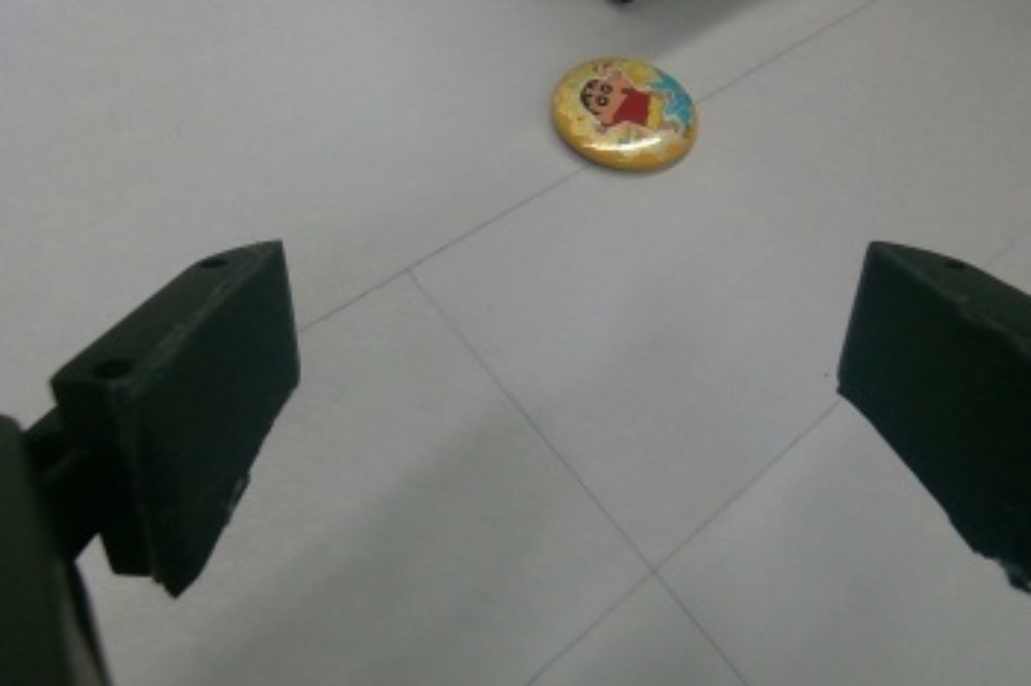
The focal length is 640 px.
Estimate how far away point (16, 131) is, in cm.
17.8
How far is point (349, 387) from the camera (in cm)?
14.5
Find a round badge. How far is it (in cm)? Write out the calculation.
Pixel: (623, 107)
Opposite edges: (555, 114), (696, 114)
Size in pixels = 696 - 555 = 141 px
Real size: about 4.2 cm
Depth = focal length * real size / size in pixels = 640 * 4.2 / 141 = 19.1 cm
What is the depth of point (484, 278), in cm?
16.2
